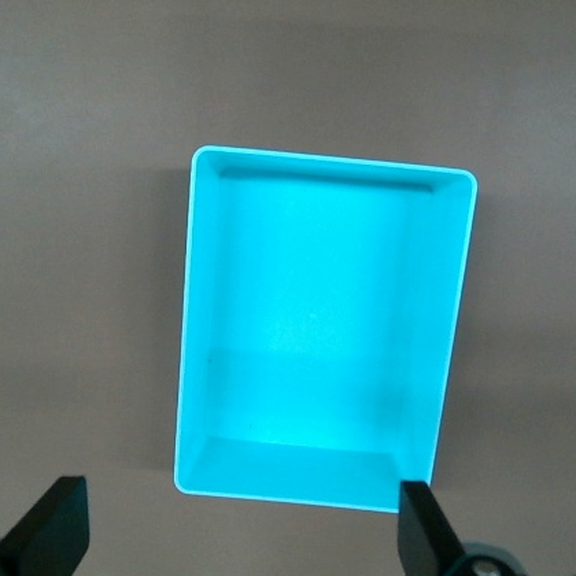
Input: How far does the turquoise bin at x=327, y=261 sit to either side of the jaws, in inches? Leave out the unit. Use signs: + is left.
Output: -2.4
Input: Tell me whether the hand should shift up or down, as the wrist camera sees it, to point at the turquoise bin.
Output: up
Input: How much more must the gripper move forward for its fingers to be level with the turquoise bin, in inches? Leave out the unit.
Output: 15.6
